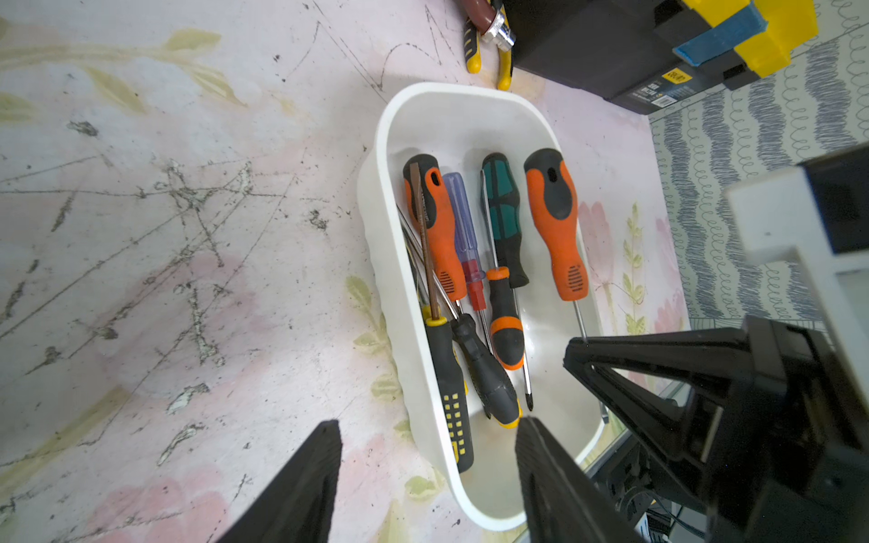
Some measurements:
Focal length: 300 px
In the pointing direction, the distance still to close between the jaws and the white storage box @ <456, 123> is 18.5 cm.
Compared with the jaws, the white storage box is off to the right.
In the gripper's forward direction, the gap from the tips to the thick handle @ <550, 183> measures 11.0 cm.
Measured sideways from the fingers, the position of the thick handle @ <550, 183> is 6.9 cm right.
